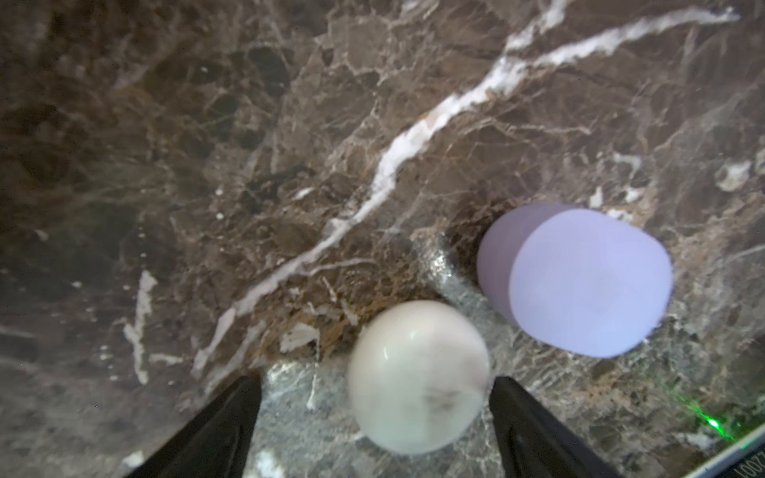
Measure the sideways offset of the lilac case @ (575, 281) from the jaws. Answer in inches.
right by 2.4in

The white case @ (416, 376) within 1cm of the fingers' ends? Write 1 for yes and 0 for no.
0

